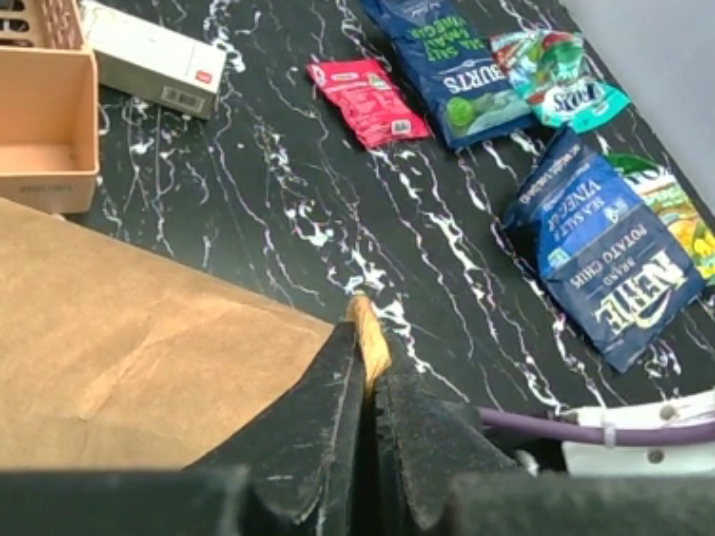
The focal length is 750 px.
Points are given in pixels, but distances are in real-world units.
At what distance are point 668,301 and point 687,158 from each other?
1.051 ft

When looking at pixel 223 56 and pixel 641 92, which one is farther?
pixel 641 92

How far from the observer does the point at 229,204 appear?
571 mm

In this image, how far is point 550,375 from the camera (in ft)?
1.994

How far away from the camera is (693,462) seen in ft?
0.963

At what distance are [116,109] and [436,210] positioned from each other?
0.919 feet

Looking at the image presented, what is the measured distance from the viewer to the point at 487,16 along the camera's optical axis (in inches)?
35.51

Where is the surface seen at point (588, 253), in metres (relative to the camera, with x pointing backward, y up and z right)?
(-0.675, 0.013, 0.211)

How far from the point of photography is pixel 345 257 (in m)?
0.590

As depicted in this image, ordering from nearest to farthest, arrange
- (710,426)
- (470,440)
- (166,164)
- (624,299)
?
(470,440)
(710,426)
(166,164)
(624,299)

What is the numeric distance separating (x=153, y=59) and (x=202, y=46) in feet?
0.160

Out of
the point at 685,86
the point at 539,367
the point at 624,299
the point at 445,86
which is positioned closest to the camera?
the point at 539,367

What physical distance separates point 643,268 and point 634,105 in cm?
34.0

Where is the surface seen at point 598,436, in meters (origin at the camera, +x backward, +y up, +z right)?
(-0.312, -0.071, 0.101)

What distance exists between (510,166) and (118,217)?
1.300ft

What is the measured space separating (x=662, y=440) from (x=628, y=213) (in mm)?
438

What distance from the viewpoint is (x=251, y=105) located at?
2.107ft

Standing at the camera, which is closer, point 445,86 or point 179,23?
point 179,23

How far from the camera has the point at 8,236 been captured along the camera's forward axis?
0.276 metres

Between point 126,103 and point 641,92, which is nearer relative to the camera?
point 126,103

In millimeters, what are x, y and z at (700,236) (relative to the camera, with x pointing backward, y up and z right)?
(-772, 33, 362)

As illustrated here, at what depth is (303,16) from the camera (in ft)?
2.449

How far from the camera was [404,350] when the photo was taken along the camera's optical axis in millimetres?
558
